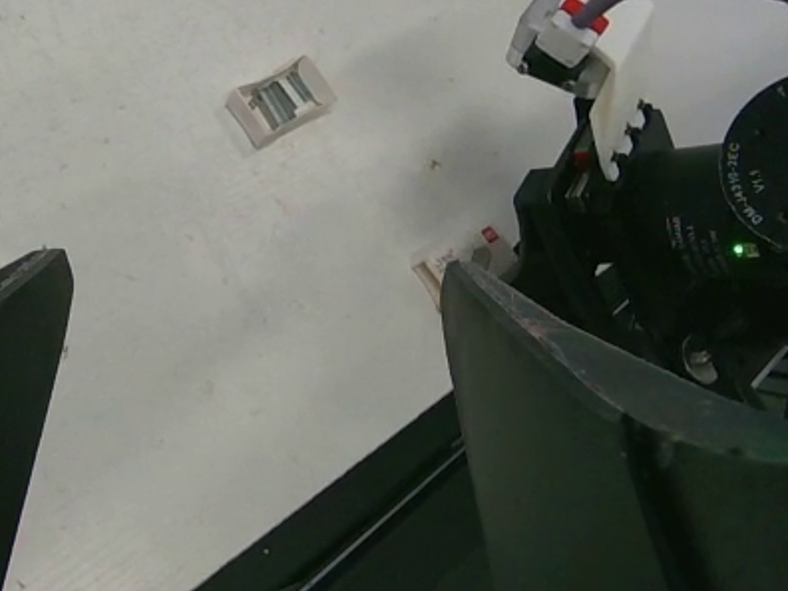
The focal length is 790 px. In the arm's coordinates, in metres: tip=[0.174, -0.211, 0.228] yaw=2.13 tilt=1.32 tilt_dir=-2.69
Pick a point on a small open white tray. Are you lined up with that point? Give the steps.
Small open white tray: pixel (277, 98)
Going straight down, the gripper lands at: (71, 407)
Offset right in the image: about 0.089 m
Offset up in the image: about 0.167 m
Image right, in the arm's axes = (cos(yaw), sin(yaw)) = (cos(2.13), sin(2.13)) = (-0.531, 0.848)
Image up, in the arm's axes = (-sin(yaw), cos(yaw)) = (-0.848, -0.531)
Move = offset right * image right + offset up * image up = 0.089 * (-0.531, 0.848) + 0.167 * (-0.848, -0.531) = (-0.189, -0.013) m
New position = tip + move = (0.174, -0.211) + (-0.189, -0.013) = (-0.015, -0.224) m
Distance to move = sqrt((-0.189)^2 + (-0.013)^2) = 0.189 m
Lined up (within 0.02 m)? 0.189 >= 0.02, so no
